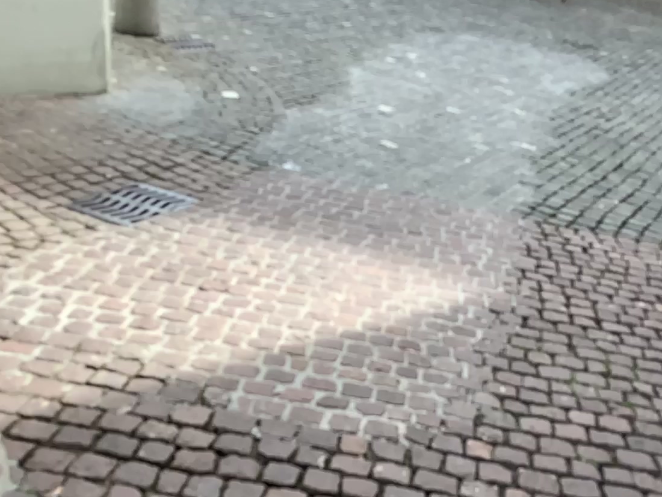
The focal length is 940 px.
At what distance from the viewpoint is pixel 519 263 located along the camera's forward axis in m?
4.35

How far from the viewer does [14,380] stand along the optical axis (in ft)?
8.99

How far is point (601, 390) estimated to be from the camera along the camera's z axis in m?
3.19

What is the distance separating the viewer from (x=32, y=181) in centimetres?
449

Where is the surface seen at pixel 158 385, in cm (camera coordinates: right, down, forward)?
(-51, 41, 282)

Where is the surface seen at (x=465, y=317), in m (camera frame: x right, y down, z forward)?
(0.52, 0.27, 3.66)

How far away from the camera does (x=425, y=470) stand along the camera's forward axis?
2.57 metres

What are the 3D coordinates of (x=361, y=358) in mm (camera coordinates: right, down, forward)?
(105, 372, 3192)

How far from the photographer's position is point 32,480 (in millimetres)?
2296

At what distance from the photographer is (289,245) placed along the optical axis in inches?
163

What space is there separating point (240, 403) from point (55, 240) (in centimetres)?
143

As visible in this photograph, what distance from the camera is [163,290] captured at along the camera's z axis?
3500 mm

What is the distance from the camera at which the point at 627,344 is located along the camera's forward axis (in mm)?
3598
